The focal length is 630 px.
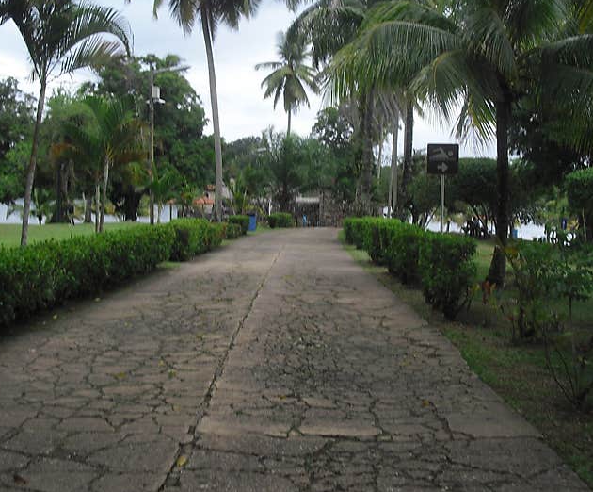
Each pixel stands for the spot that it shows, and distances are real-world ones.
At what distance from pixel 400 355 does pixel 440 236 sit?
287cm

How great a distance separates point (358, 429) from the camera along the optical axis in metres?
3.98

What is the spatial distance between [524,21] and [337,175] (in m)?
35.6

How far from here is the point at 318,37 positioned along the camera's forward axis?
2018 cm

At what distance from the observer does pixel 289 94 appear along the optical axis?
4216cm

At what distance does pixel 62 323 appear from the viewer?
7009 mm

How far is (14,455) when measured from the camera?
11.2 feet

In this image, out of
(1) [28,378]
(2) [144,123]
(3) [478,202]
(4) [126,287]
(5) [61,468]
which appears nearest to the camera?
(5) [61,468]

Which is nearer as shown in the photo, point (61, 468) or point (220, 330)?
point (61, 468)

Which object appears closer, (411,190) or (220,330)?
(220,330)

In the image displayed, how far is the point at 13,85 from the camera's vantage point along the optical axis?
37770mm

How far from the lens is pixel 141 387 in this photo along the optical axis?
4.76 m

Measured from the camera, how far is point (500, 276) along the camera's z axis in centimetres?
1018

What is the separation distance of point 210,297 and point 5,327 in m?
3.29

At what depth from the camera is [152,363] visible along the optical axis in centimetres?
549

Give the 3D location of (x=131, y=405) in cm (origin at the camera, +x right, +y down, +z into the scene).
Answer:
(-114, 110, 433)

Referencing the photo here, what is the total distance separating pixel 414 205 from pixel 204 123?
48.6 ft

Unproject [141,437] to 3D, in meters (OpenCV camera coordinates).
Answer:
(-0.92, 1.14, 3.73)

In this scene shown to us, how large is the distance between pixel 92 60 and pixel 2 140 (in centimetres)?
3172

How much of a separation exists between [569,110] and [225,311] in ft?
19.1

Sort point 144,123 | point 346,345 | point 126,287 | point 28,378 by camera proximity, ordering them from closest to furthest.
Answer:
point 28,378 < point 346,345 < point 126,287 < point 144,123

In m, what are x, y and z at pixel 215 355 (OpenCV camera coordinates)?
(-0.75, 1.01, 5.79)

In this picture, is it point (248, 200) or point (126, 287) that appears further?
point (248, 200)
